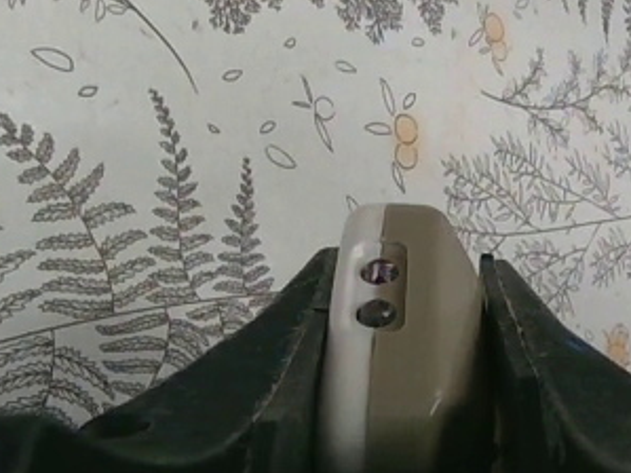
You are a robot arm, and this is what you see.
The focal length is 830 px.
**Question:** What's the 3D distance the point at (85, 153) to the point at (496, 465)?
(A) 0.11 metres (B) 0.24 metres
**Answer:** A

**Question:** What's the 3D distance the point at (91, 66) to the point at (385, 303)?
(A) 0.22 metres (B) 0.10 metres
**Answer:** B

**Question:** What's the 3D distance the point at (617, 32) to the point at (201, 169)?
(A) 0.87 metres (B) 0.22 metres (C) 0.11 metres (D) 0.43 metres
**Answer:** B

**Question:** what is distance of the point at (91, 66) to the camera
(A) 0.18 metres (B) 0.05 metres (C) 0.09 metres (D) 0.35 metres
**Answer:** A

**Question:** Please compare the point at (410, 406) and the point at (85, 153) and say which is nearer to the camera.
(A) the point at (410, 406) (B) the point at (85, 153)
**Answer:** A

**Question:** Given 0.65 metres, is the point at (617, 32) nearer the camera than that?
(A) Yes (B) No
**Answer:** A

